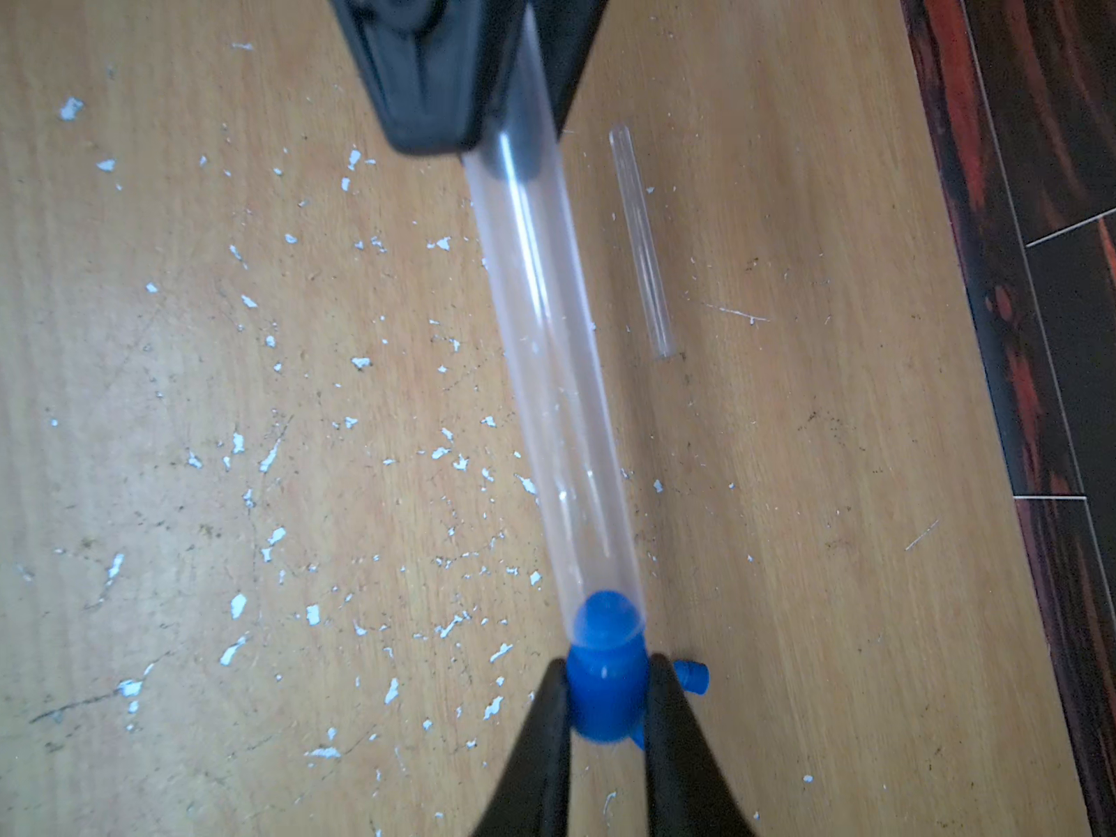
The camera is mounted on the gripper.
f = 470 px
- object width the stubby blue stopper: 1.5 cm.
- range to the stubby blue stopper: 8.5 cm.
